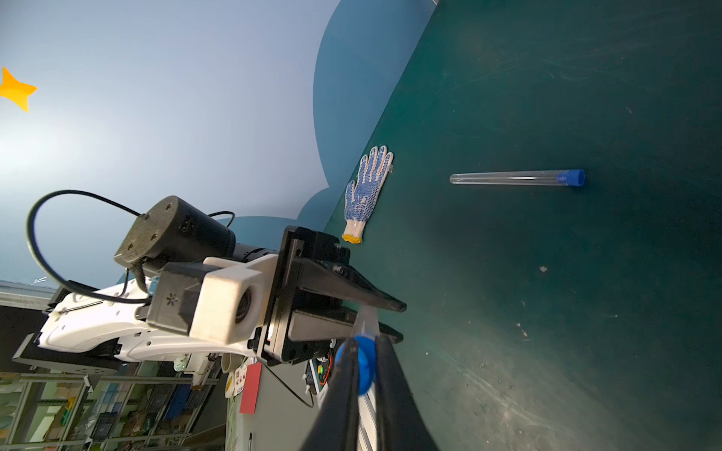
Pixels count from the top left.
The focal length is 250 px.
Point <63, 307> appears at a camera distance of 319mm.
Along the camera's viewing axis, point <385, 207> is 494mm out.
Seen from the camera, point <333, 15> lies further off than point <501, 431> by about 281mm.
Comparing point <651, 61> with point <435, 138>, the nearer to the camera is point <651, 61>.
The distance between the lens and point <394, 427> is 64mm.
